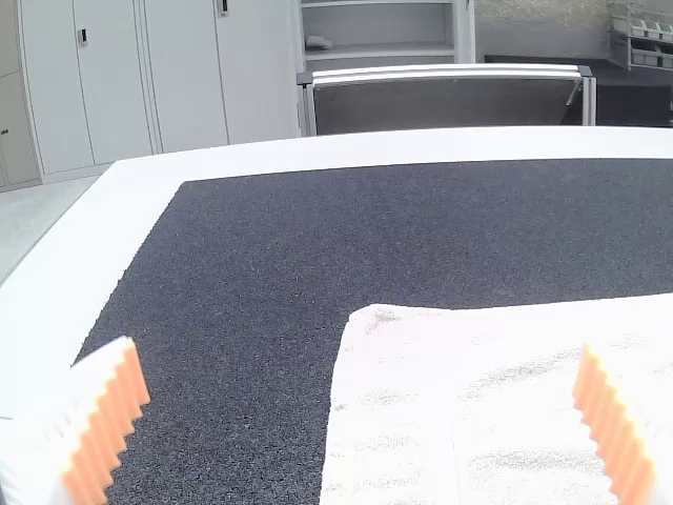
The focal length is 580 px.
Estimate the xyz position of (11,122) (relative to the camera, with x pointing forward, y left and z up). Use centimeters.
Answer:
(344.0, 268.8, 105.8)

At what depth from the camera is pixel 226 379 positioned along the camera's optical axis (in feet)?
1.429

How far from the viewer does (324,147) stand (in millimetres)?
1012

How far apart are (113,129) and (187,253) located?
134.82 inches

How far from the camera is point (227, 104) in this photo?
11.579ft

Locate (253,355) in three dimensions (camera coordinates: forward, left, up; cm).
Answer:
(46.3, 9.2, -7.5)

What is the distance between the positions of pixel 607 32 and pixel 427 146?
3.752m

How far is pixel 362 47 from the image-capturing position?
146.40 inches

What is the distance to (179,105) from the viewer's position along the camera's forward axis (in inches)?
138.24

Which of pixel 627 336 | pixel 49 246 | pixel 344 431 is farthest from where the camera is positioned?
pixel 49 246

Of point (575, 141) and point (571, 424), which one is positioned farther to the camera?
point (575, 141)

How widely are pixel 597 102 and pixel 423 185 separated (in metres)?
2.750

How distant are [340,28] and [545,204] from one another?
338.7 centimetres

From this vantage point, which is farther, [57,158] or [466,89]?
[57,158]

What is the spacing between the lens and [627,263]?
0.565m

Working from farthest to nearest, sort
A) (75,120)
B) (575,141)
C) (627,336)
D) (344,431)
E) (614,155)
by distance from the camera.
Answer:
(75,120)
(575,141)
(614,155)
(627,336)
(344,431)

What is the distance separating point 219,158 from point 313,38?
9.943 ft

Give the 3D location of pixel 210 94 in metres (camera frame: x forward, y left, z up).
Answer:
(3.484, 1.007, 1.086)

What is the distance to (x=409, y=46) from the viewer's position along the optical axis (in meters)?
3.675

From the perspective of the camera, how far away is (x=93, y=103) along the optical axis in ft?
11.308

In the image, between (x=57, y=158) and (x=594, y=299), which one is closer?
(x=594, y=299)

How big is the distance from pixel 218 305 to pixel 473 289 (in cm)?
24.2

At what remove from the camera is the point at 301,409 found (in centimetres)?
40.2
